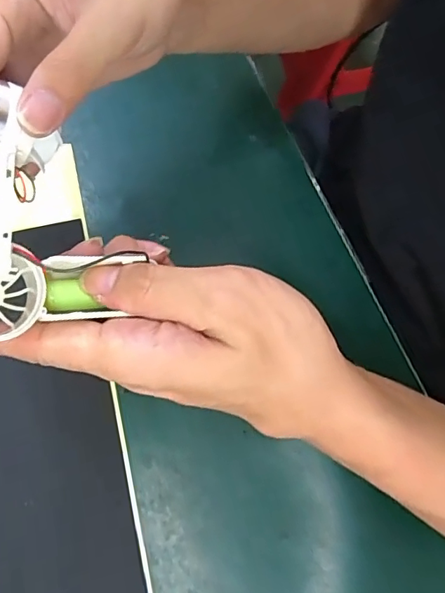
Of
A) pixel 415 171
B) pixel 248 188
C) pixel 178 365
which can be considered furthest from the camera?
pixel 248 188

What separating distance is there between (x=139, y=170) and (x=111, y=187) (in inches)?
1.17

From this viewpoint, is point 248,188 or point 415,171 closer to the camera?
point 415,171

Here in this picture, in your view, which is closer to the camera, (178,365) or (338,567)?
(178,365)

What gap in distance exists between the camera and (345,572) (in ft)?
1.246

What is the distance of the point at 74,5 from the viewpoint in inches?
7.22

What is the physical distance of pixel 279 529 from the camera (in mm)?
385

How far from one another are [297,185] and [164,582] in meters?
0.295

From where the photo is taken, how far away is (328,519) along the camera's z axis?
386mm

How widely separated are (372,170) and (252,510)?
10.48 inches

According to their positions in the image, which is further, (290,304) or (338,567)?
(338,567)

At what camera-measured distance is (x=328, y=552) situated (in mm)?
382

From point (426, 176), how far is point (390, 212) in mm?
47

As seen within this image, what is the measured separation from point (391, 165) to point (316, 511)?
0.245 meters

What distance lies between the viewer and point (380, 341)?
1.321 feet

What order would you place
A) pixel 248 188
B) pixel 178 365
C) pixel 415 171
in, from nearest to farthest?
1. pixel 178 365
2. pixel 415 171
3. pixel 248 188

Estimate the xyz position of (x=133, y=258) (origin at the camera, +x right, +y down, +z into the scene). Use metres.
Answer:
(-0.042, -0.019, 0.220)

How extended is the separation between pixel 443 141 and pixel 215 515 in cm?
28.9

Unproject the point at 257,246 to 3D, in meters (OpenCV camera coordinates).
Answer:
(0.024, -0.047, 0.413)

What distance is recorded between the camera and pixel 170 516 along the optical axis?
1.217ft

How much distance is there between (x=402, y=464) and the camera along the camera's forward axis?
10.03 inches

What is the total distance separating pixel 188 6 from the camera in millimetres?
237

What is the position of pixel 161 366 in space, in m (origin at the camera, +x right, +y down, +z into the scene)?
(-0.027, 0.024, 0.203)
